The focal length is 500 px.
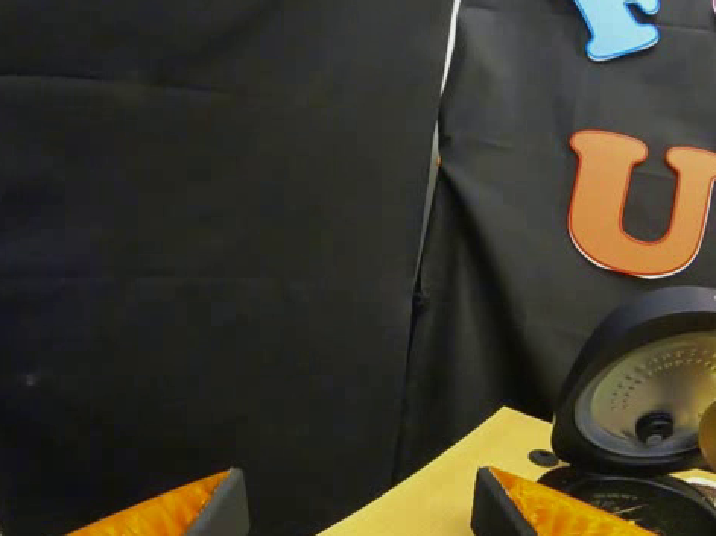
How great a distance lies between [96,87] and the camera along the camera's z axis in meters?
0.554

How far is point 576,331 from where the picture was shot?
90.1 cm

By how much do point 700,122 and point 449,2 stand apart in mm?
634

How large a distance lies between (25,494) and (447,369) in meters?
0.934

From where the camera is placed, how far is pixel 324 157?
0.849 meters

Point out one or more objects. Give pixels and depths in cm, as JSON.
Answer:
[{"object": "open rice cooker", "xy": [648, 433], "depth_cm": 39.1}]

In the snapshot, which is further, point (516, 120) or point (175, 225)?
point (516, 120)

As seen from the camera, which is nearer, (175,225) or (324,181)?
(175,225)

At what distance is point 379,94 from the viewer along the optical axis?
895mm

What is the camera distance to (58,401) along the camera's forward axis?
613mm

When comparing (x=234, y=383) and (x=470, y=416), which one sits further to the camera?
(x=470, y=416)

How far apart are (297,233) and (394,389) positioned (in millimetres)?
532

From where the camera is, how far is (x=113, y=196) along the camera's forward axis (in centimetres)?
61.7

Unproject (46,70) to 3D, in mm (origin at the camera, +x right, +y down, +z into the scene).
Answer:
(-418, -297, 496)

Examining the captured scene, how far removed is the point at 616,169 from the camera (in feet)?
2.808

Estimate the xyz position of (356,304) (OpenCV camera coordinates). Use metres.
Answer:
(-0.003, 0.085, 0.989)

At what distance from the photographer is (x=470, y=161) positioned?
3.333 ft

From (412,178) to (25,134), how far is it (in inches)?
29.59
